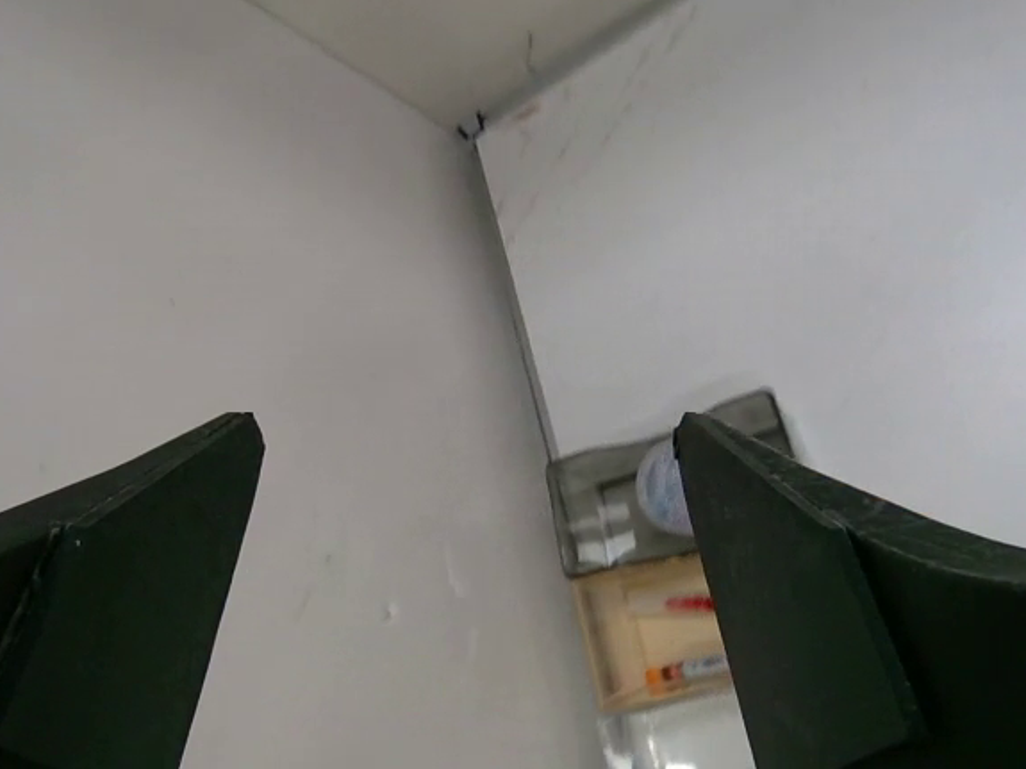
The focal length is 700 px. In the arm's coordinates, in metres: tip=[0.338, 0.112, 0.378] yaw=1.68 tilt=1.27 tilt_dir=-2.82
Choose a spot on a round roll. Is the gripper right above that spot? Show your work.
Round roll: pixel (662, 487)
Going straight down, the gripper lands at: (801, 523)
Gap right in the picture ≈ -0.069 m
Gap up in the picture ≈ 0.022 m
Picture right, in the arm's axes = (cos(yaw), sin(yaw)) = (cos(1.68), sin(1.68)) = (-0.109, 0.994)
Picture up, in the arm's axes = (-sin(yaw), cos(yaw)) = (-0.994, -0.109)
Move = gap right × picture right + gap up × picture up = -0.069 × (-0.109, 0.994) + 0.022 × (-0.994, -0.109) = (-0.014, -0.071) m
Goal = tip + move = (0.338, 0.112) + (-0.014, -0.071) = (0.324, 0.041) m
Length of the move = √((-0.014)² + (-0.071)²) = 0.072 m
Lined up (within 0.02 m)? 0.072 ≥ 0.02, so no
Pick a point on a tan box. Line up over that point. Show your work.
Tan box: pixel (612, 648)
Going straight down, the gripper lands at: (801, 523)
Gap right in the picture ≈ -0.132 m
Gap up in the picture ≈ -0.079 m
Picture right, in the arm's axes = (cos(yaw), sin(yaw)) = (cos(1.68), sin(1.68)) = (-0.109, 0.994)
Picture up, in the arm's axes = (-sin(yaw), cos(yaw)) = (-0.994, -0.109)
Move = gap right × picture right + gap up × picture up = -0.132 × (-0.109, 0.994) + (-0.079) × (-0.994, -0.109) = (0.093, -0.123) m
Goal = tip + move = (0.338, 0.112) + (0.093, -0.123) = (0.431, -0.011) m
Length of the move = √(0.093² + (-0.123)²) = 0.154 m
Lined up to begin with (within 0.02 m)? 0.154 ≥ 0.02, so no
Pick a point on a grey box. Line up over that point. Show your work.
Grey box: pixel (587, 511)
Going straight down, the gripper lands at: (801, 523)
Gap right in the picture ≈ -0.120 m
Gap up in the picture ≈ 0.010 m
Picture right, in the arm's axes = (cos(yaw), sin(yaw)) = (cos(1.68), sin(1.68)) = (-0.109, 0.994)
Picture up, in the arm's axes = (-sin(yaw), cos(yaw)) = (-0.994, -0.109)
Move = gap right × picture right + gap up × picture up = -0.120 × (-0.109, 0.994) + 0.010 × (-0.994, -0.109) = (0.003, -0.120) m
Goal = tip + move = (0.338, 0.112) + (0.003, -0.120) = (0.341, -0.008) m
Length of the move = √(0.003² + (-0.120)²) = 0.120 m
Lined up to begin with (within 0.02 m)? 0.120 ≥ 0.02, so no
